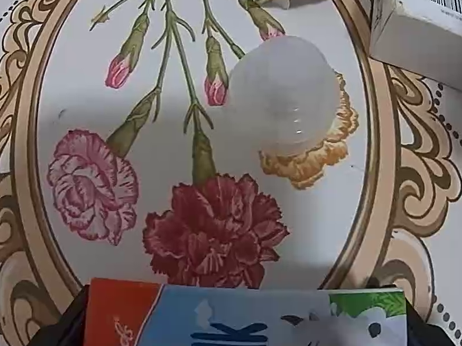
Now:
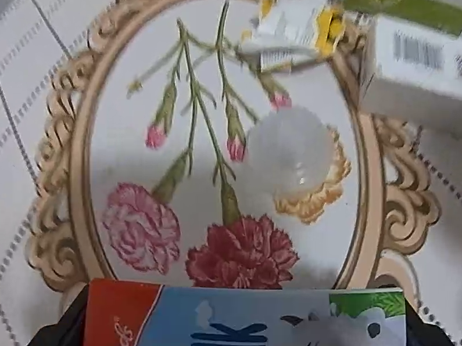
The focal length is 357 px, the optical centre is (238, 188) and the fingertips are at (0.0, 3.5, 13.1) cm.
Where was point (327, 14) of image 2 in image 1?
out of view
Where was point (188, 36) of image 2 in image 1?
out of view
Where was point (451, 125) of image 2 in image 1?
out of view
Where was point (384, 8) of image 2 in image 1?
out of view
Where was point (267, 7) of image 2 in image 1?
out of view
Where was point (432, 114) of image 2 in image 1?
[456, 69]
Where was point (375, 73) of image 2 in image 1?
[395, 10]
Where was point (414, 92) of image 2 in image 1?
[439, 38]
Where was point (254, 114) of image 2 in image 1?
[241, 50]
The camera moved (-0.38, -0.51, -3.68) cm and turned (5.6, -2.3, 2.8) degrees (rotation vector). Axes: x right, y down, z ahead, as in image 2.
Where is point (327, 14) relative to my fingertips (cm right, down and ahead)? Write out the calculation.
In image 1: out of view, so can't triangulate
Depth by eye ≈ 18.3 cm
Right of the camera ≈ 5.1 cm
Down from the camera ≈ -10.0 cm
From the fingertips = (right, down, depth) − fingertips = (5.1, -10.0, 18.3) − (0.0, 3.5, 13.1) = (5.1, -13.5, 5.2) cm
Between the fingers? no
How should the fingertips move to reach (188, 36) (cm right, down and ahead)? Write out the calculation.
In image 1: out of view, so can't triangulate
Depth by eye ≈ 20.8 cm
Right of the camera ≈ -3.1 cm
Down from the camera ≈ -9.5 cm
From the fingertips = (right, down, depth) − fingertips = (-3.1, -9.5, 20.8) − (0.0, 3.5, 13.1) = (-3.1, -13.0, 7.7) cm
Between the fingers? no
